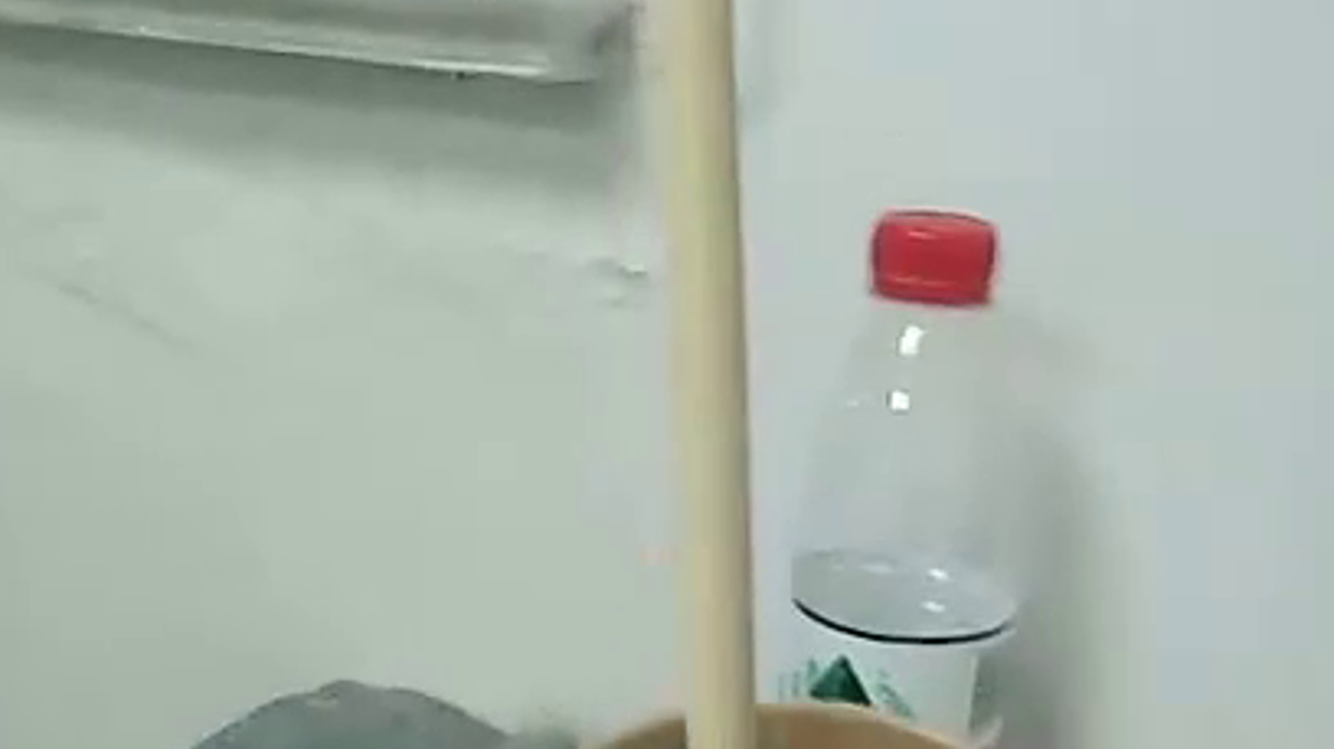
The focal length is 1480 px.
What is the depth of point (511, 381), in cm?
47.4
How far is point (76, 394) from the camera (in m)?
0.551
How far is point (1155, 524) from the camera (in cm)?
41.4
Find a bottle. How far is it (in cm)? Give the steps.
Location: (904, 596)
Edges: (814, 453), (994, 485)
Size in the image = √((994 − 814)² + (485 − 453)²) = 183 px
Real size ≈ 4.7 cm
Distance = focal length × real size / size in the image = 1480 × 4.7 / 183 = 38.0 cm
